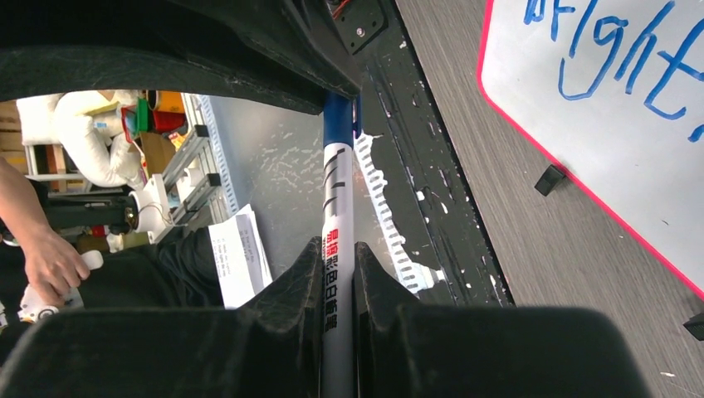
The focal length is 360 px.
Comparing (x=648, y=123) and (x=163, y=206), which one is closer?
(x=648, y=123)

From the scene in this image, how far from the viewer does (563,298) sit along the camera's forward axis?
327mm

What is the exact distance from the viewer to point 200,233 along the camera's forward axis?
929mm

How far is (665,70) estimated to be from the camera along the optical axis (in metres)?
0.180

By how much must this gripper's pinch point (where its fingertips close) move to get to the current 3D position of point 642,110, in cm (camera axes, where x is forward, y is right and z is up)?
(5.3, 17.2, 7.1)

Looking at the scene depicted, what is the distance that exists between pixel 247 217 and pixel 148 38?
617 millimetres

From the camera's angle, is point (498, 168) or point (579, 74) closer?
point (579, 74)

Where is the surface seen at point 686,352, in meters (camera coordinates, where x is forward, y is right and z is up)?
(0.272, 0.258, -0.114)

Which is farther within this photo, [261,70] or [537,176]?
[537,176]

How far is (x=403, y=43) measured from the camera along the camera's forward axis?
16.55 inches

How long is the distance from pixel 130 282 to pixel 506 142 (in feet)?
3.209

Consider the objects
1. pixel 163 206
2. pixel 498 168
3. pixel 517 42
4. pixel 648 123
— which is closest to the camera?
pixel 648 123

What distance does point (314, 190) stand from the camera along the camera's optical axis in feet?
1.814

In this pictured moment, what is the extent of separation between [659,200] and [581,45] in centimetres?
11.1

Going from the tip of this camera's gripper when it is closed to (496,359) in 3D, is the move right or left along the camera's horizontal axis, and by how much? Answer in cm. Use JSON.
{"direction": "right", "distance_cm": 1.6}

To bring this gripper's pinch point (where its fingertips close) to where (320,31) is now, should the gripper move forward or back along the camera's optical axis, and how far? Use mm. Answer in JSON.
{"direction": "back", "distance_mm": 40}

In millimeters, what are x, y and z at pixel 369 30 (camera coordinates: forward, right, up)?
(447, 28, 216)

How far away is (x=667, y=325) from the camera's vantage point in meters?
0.277

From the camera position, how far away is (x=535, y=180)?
0.334 m

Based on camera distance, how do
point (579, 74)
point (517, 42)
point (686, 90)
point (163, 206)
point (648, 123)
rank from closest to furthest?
1. point (686, 90)
2. point (648, 123)
3. point (579, 74)
4. point (517, 42)
5. point (163, 206)

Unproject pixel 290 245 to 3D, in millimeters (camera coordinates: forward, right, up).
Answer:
(613, -96, -72)

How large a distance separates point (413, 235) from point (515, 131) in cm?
16.5

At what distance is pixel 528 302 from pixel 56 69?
386 mm

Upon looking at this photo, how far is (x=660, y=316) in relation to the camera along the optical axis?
0.279 meters

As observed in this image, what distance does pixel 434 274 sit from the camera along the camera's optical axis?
0.420 m

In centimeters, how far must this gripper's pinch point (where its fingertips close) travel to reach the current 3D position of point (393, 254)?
32.0

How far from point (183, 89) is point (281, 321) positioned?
0.207ft
